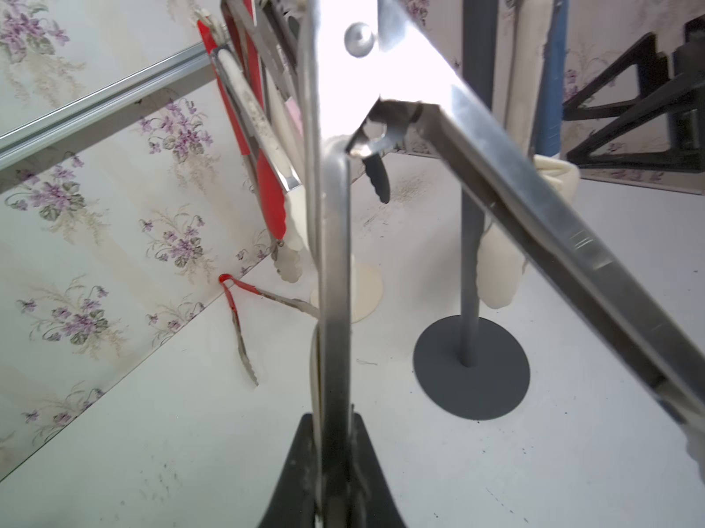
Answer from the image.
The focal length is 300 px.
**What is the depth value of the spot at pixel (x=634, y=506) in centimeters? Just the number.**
28.9

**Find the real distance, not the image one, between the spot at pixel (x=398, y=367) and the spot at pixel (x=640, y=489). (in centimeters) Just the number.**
24.9

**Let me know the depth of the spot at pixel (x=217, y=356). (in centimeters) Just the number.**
52.2

